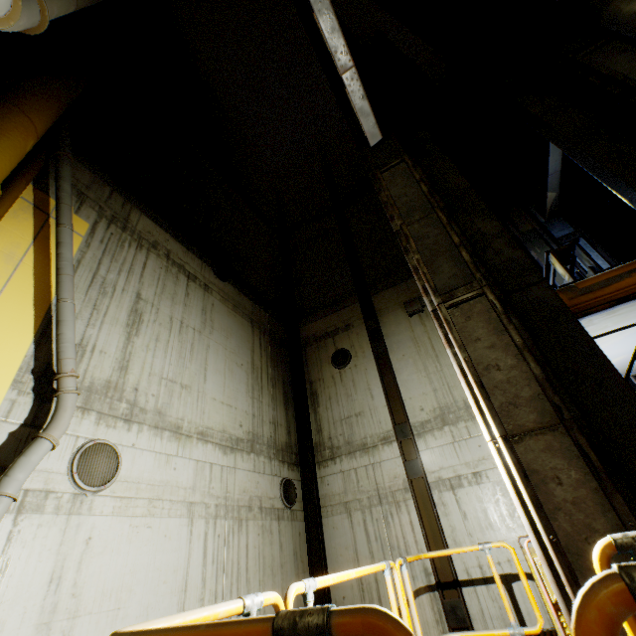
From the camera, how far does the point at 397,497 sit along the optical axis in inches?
349

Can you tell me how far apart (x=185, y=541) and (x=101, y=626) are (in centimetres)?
166

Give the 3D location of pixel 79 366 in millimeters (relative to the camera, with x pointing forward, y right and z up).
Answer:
(5664, -4257, -858)

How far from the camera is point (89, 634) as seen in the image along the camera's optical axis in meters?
4.39

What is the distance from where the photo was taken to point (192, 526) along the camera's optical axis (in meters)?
6.35

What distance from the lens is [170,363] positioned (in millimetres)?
7500

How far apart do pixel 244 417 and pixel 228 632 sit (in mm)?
8361

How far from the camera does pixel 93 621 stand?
4.48 m

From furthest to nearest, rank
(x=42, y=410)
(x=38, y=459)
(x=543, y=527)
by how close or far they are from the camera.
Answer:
(x=42, y=410)
(x=38, y=459)
(x=543, y=527)

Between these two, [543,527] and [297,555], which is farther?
[297,555]

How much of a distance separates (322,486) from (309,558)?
6.14 ft

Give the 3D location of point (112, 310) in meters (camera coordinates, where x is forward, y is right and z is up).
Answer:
(6.71, -4.33, 0.16)

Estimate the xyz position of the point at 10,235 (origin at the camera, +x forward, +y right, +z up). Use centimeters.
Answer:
(553, -535, 144)

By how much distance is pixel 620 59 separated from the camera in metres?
4.14

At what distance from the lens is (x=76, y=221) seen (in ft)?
22.3

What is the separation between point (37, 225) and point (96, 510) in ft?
17.1

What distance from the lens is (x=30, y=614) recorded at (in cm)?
398

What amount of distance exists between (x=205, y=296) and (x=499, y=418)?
8668mm

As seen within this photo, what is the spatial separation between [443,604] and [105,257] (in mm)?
10875

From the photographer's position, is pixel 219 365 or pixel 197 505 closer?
pixel 197 505

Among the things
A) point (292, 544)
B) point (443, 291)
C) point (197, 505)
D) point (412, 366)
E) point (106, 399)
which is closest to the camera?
point (443, 291)

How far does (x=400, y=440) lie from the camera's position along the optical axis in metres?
9.35

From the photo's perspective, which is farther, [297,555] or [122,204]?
[297,555]
